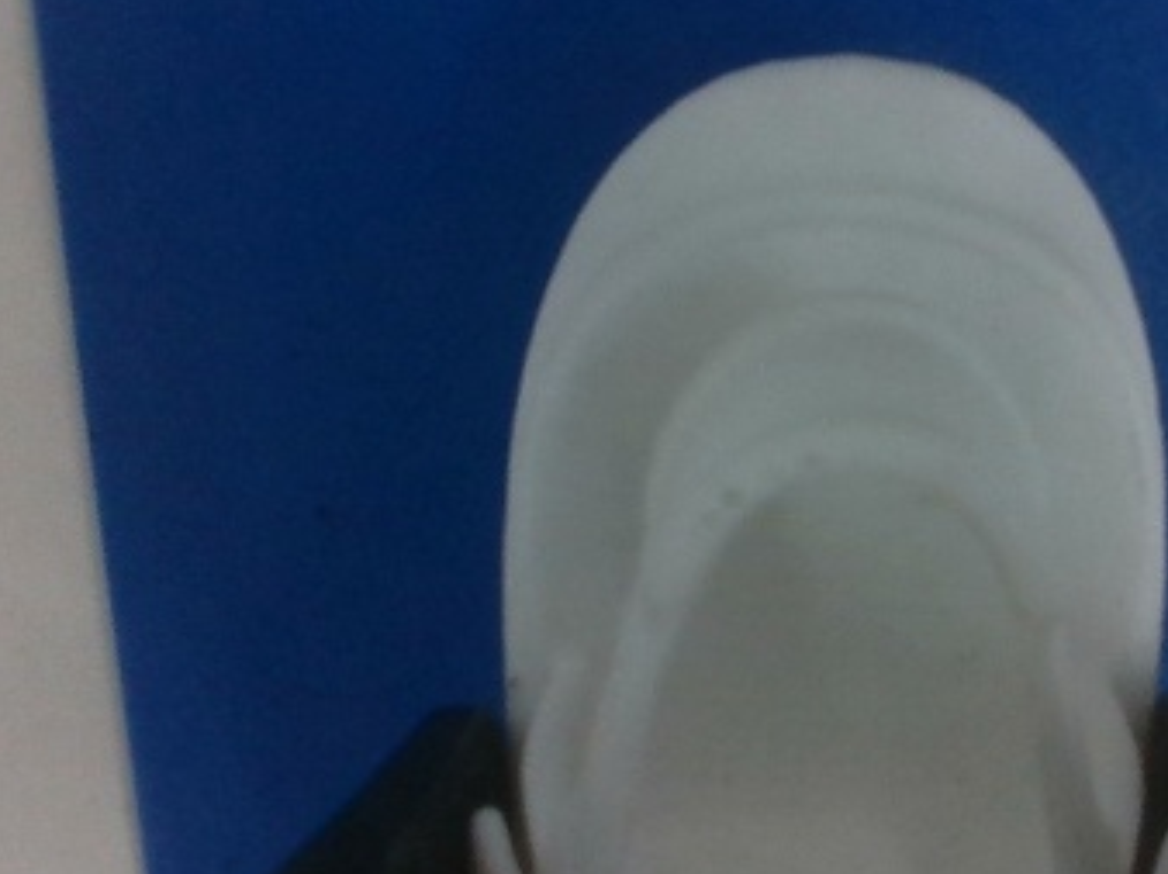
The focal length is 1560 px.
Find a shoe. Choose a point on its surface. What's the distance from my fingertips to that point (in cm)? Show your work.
Where the fingertips would meet: at (833, 815), depth ~ 11.9 cm
Shoe: at (841, 471), depth ~ 11.9 cm
Forward = object depth - fingertip depth = 11.9 - 11.9 = 0.0 cm
Right of the fingertips ~ 0.1 cm
Down from the fingertips ~ -2.6 cm
Total distance = sqrt(forward**2 + right**2 + down**2) = sqrt(0.0**2 + 0.1**2 + (-2.6)**2) = 2.6 cm
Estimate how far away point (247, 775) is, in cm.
13.8
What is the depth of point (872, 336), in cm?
12.1
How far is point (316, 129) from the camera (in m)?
0.124
